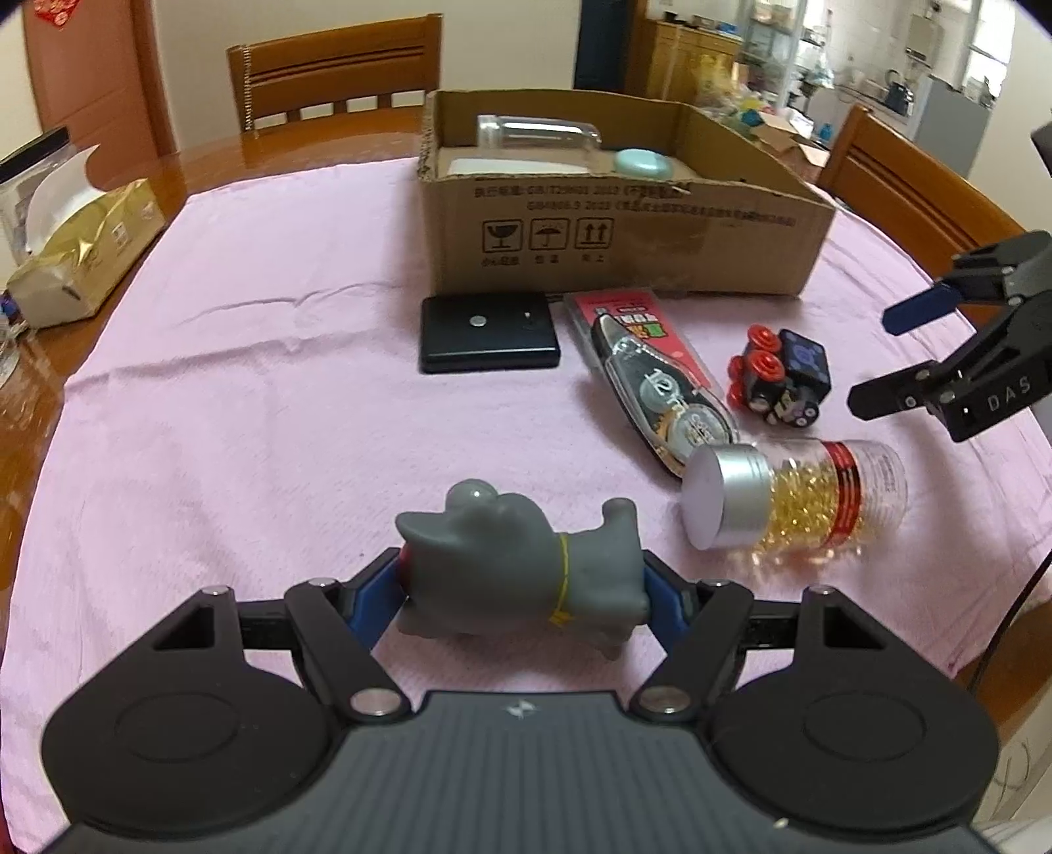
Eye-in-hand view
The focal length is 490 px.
1. When a scanner sweeps this picture from top to bottom, does it reach the grey rubber toy animal earlier than the correction tape?
no
2. Would moving the capsule bottle seen at (789,500) a bit to the left, as the camera sees it, bring it sideways closer to the flat black square?
yes
3. Say the capsule bottle seen at (789,500) is blown leftward. Does it drift toward the middle or the edge of the image?
the middle
4. Suppose you list the objects from nearest to farthest relative to the camera. Is the flat black square listed earlier than the grey rubber toy animal?
no
5. In a horizontally flipped copy of this photo, which side would the flat black square be on compared with the correction tape, left or right?
right
6. In a coordinate system for this image where y increases upward, would the grey rubber toy animal get a higher y value than the correction tape?
no
